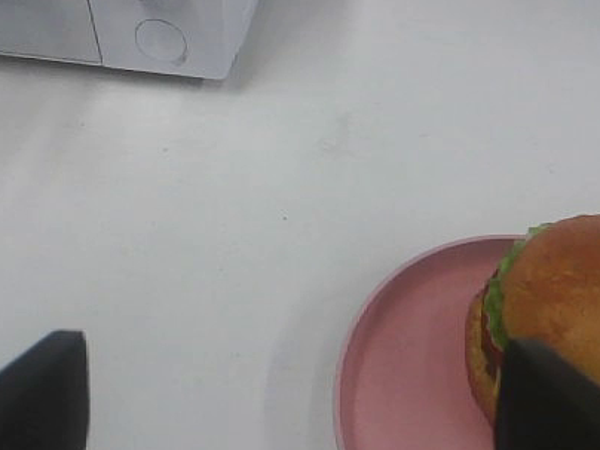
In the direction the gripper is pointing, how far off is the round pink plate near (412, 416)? Around 20.5 centimetres forward.
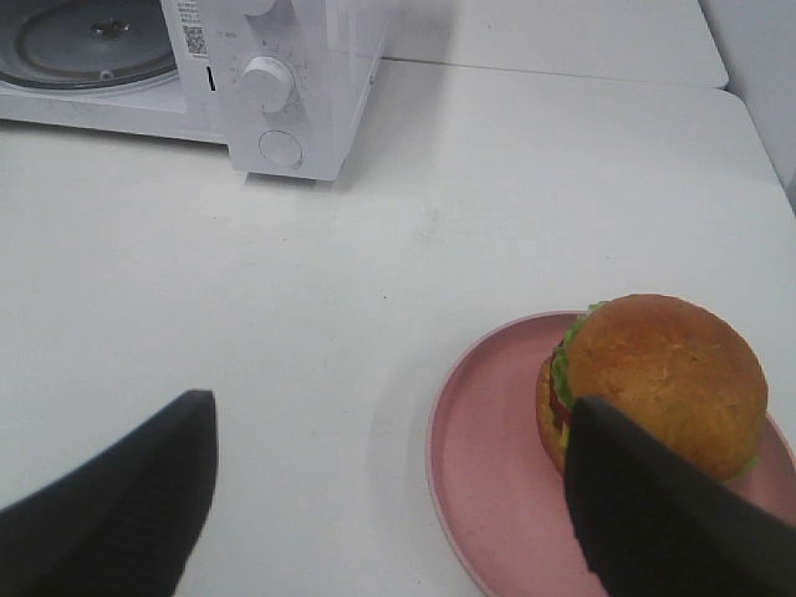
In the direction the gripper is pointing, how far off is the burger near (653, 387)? Around 14.4 centimetres forward.
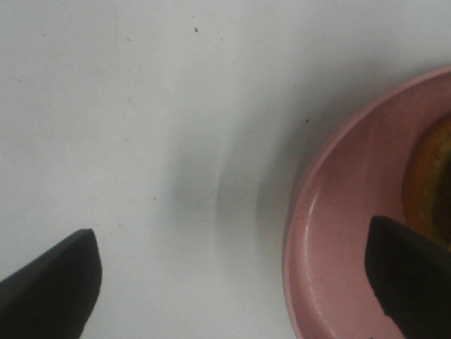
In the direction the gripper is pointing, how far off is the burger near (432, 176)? Around 7.1 centimetres forward.
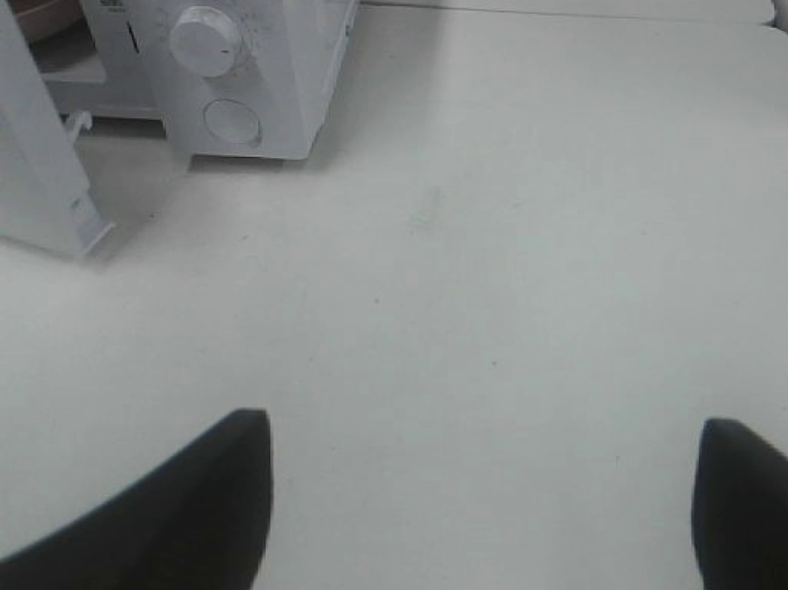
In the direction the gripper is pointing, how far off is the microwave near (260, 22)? Around 37.4 centimetres forward.
